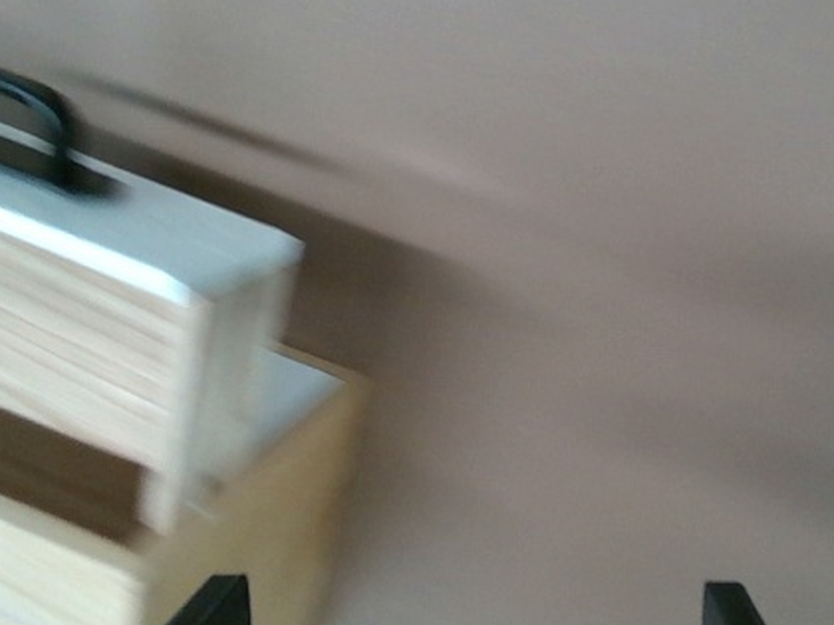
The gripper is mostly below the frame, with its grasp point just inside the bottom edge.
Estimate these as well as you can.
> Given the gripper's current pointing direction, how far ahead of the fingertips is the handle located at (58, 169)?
14.6 cm
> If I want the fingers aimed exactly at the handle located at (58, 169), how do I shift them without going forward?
left by 17.2 cm / up by 10.1 cm
